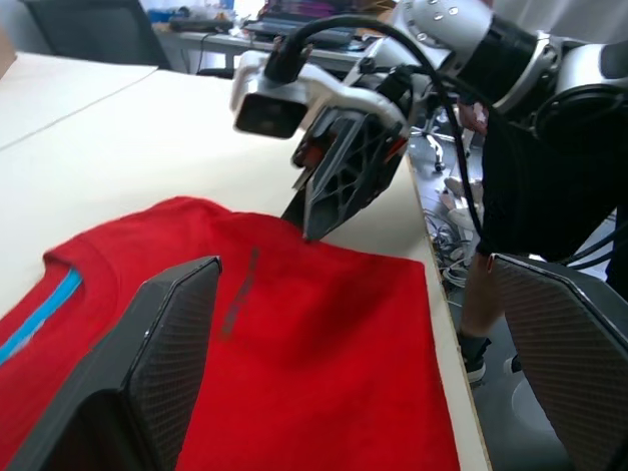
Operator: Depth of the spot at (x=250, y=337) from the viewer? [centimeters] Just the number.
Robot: 20.6
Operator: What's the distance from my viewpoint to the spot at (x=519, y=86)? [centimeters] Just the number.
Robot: 26.7
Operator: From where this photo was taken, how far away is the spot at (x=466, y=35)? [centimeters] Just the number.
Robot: 25.3
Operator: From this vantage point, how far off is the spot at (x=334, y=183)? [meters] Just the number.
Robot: 0.219
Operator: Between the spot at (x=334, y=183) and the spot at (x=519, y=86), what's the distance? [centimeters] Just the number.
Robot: 15.6
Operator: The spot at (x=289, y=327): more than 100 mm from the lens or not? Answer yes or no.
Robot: yes
